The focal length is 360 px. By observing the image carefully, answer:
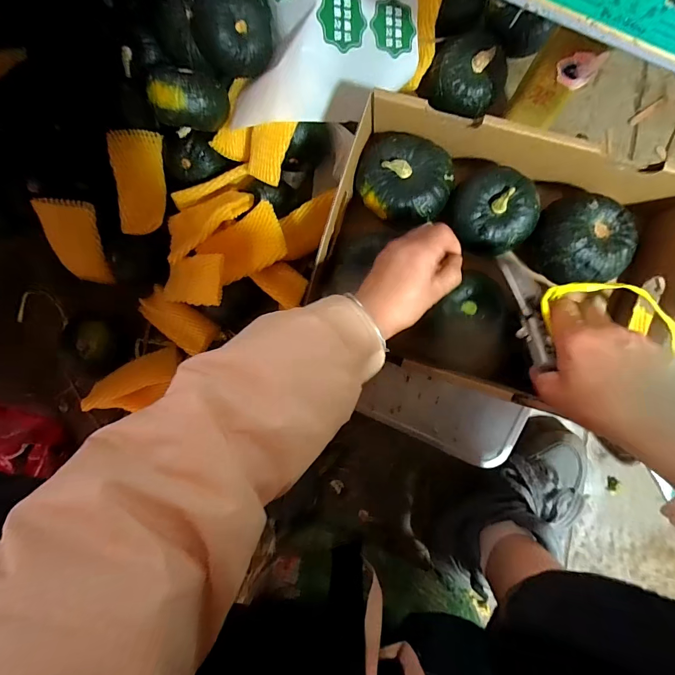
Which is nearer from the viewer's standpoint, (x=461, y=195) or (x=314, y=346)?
(x=314, y=346)

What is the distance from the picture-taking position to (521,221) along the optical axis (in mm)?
366

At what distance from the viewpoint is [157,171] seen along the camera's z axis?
51.1 centimetres

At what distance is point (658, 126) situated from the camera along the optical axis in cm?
49.7

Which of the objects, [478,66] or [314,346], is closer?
[314,346]

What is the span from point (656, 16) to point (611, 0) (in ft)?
0.102

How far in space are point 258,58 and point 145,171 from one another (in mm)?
210

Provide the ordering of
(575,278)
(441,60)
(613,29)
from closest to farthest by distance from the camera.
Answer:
1. (613,29)
2. (575,278)
3. (441,60)

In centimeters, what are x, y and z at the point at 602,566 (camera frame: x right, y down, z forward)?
(39.4, 34.0, 53.7)

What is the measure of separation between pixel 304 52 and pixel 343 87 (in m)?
0.056

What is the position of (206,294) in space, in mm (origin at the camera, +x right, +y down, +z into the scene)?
(-169, -56, 468)

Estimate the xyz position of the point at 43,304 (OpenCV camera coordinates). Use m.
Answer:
(-0.512, -0.058, 0.630)

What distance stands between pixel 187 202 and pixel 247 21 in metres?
0.225

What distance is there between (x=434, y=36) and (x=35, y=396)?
83.6 cm

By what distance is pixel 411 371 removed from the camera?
1.488 feet

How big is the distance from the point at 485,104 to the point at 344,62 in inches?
7.76

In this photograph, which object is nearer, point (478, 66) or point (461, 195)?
point (461, 195)

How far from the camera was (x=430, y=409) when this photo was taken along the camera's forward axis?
45.4 cm

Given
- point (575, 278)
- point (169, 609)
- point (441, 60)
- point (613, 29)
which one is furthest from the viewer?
point (441, 60)

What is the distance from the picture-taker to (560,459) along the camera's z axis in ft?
1.583

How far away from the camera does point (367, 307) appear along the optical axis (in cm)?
31.5

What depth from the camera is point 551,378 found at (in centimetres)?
29.4

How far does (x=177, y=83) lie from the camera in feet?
1.396
